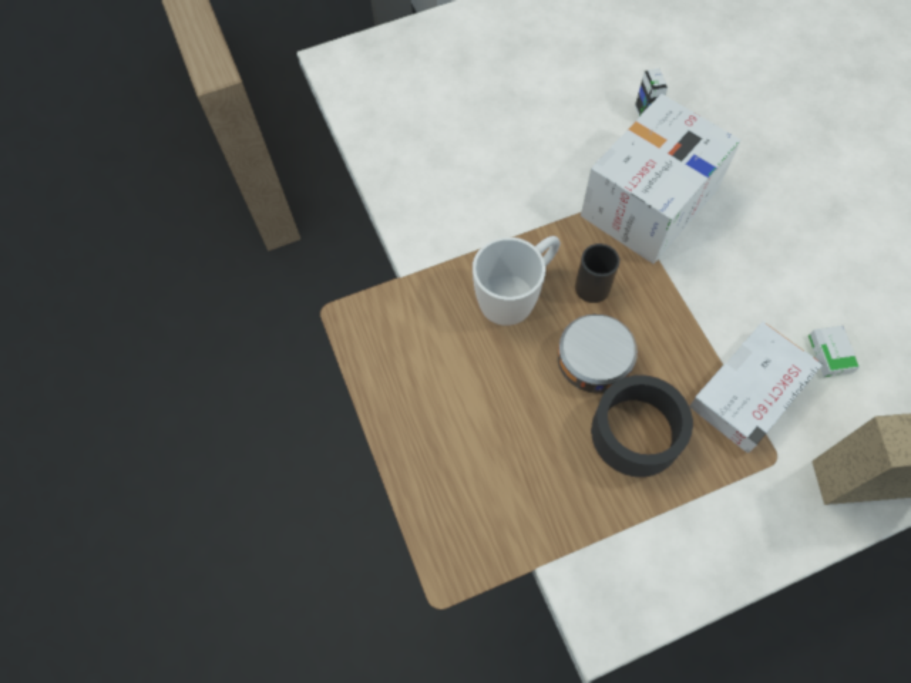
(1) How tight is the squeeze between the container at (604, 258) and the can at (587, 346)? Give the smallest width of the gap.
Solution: 0.03 metres.
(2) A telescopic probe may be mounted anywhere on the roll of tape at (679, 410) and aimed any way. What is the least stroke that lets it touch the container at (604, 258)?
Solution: 0.11 metres.
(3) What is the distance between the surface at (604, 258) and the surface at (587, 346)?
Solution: 0.11 metres.
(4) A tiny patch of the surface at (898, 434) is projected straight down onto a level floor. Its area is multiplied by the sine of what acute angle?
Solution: 90 deg.
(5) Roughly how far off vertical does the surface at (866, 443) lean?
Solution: 0 deg.
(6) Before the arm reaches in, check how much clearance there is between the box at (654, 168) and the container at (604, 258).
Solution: 0.05 metres.
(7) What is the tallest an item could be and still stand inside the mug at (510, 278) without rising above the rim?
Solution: 0.07 metres.
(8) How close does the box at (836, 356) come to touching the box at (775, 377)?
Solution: 0.01 metres.
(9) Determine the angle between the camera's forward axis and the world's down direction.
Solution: 25 deg.
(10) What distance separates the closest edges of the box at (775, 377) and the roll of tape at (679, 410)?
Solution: 0.02 metres.
